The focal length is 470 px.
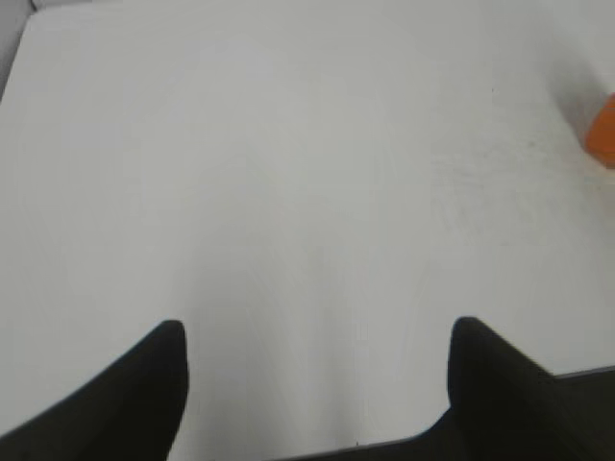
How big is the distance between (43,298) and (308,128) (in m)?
0.281

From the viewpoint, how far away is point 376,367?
33.6 cm

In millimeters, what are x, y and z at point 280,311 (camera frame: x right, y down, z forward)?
(-21, 75, 365)

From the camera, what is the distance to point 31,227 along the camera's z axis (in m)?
0.426

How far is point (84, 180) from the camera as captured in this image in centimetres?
45.5

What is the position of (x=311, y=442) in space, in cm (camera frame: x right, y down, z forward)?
(0.3, 14.8, 30.9)

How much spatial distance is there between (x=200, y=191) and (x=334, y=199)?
0.125 m

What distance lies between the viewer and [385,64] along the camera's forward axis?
53.0cm

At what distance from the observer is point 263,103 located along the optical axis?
0.505m

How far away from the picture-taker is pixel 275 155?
461 mm

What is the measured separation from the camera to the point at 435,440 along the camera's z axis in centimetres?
30.6

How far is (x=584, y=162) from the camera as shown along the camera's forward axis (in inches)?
17.08

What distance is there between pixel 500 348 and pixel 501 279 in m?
0.296

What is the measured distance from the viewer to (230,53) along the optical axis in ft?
1.832

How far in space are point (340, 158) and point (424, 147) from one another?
8.1 cm

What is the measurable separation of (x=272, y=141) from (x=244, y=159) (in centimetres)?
3.5

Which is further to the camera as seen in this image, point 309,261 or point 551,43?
point 551,43

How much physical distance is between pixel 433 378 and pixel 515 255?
12.5 centimetres

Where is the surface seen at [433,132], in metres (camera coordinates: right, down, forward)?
(0.124, -0.082, 0.467)

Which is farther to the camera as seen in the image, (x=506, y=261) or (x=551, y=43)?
(x=551, y=43)

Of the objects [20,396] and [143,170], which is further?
[143,170]
